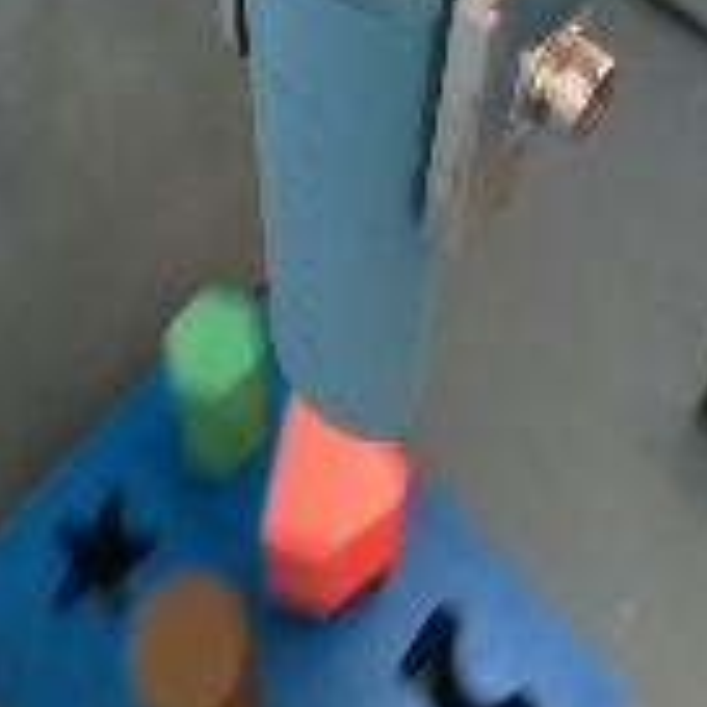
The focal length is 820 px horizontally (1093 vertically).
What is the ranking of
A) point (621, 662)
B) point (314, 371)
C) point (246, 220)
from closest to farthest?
point (314, 371) → point (621, 662) → point (246, 220)

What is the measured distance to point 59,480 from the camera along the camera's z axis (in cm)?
36.7

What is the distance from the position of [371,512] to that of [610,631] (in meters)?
0.157

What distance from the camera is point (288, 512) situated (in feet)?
1.020

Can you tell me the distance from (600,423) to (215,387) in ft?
0.742

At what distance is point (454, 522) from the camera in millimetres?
369

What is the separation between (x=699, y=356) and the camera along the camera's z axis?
0.477m

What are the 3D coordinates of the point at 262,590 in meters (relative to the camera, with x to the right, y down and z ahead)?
(-0.039, 0.075, 0.350)

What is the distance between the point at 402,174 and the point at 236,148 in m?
0.341

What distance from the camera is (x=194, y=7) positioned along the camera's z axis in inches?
17.40

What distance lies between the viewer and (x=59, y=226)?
0.410 meters

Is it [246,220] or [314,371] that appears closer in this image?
[314,371]

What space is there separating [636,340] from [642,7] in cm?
24.1

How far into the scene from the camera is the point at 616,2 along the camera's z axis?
24.38 inches

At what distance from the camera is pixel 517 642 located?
347 mm

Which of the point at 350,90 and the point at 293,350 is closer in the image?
the point at 350,90

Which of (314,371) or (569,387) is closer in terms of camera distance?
(314,371)

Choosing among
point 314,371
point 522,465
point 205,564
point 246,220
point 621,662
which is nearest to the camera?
point 314,371

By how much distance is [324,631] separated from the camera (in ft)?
1.129

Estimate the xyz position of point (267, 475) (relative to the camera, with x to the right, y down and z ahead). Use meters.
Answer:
(-0.039, 0.041, 0.374)

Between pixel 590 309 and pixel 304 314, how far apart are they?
352 mm

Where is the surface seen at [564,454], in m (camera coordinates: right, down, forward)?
(0.111, 0.040, 0.444)

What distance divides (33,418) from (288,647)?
167 millimetres
